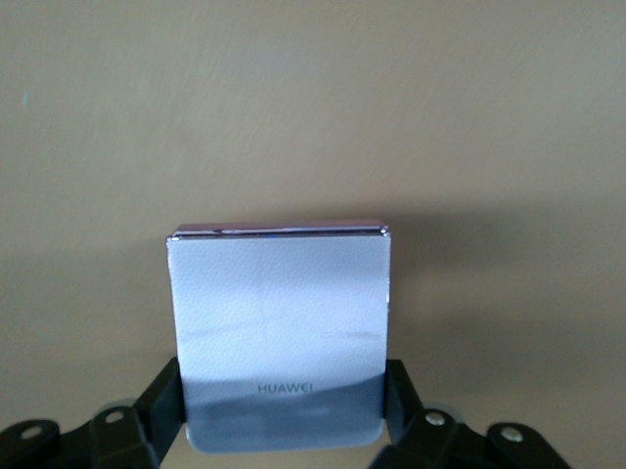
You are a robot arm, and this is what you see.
- viewer distance to the phone at (279, 337): 129 mm
- closest to lens, the spot at (226, 254) or the spot at (357, 168): The spot at (226, 254)
- the spot at (386, 149) z distance from camera: 164 mm
